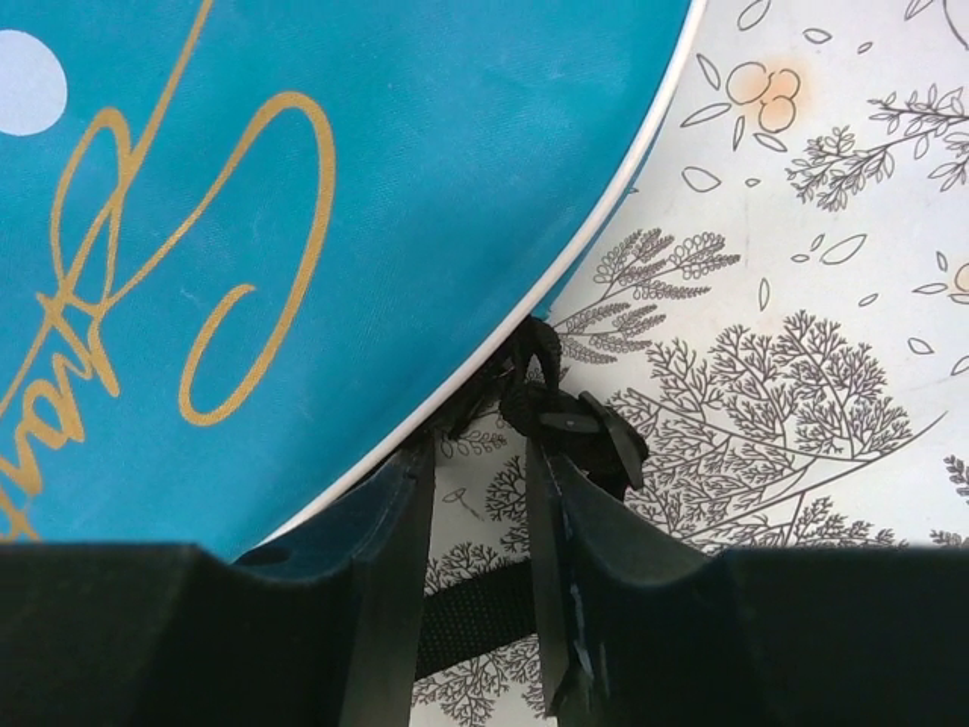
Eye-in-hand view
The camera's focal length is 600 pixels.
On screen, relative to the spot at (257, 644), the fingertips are higher.
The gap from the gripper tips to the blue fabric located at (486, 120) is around 7.6 centimeters.
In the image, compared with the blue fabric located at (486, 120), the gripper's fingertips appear lower.
